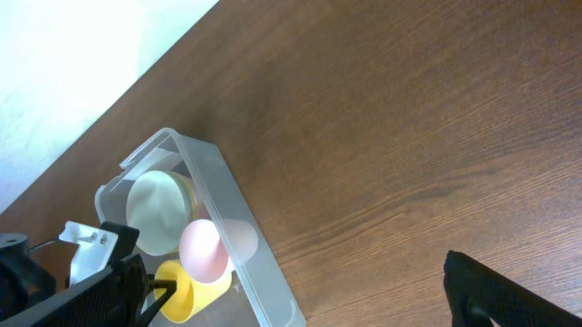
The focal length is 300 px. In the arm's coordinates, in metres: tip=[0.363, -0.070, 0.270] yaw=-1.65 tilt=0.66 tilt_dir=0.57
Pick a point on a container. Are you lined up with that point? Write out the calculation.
Container: at (257, 303)
Where the gripper would land if it went straight down: (390, 209)
Gap right in the image: about -0.128 m
Gap up in the image: about -0.099 m
Image right, in the arm's axes = (cos(yaw), sin(yaw)) = (cos(-1.65), sin(-1.65)) = (-0.079, -0.997)
Image up, in the arm's axes = (-sin(yaw), cos(yaw)) = (0.997, -0.079)
Move = gap right * image right + gap up * image up = -0.128 * (-0.079, -0.997) + (-0.099) * (0.997, -0.079) = (-0.089, 0.135) m
Goal = tip + move = (0.363, -0.070) + (-0.089, 0.135) = (0.274, 0.065) m
Length of the move = sqrt((-0.089)^2 + 0.135^2) = 0.162 m
Lined up (within 0.02 m)? 0.162 >= 0.02, so no
